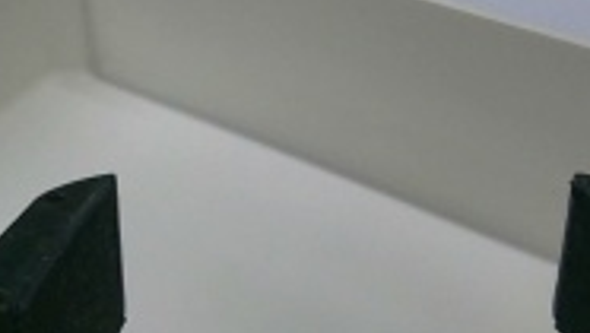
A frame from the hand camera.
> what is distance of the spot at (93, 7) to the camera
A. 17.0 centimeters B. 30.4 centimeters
B
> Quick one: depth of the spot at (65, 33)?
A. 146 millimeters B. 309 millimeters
B
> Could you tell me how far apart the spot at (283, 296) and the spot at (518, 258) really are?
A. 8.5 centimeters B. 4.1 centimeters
A
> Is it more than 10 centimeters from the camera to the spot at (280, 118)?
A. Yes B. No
A
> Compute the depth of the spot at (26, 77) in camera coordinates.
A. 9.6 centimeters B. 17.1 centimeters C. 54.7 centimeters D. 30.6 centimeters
D
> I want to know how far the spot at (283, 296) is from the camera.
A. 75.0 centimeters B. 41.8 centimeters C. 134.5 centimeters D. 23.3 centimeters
D
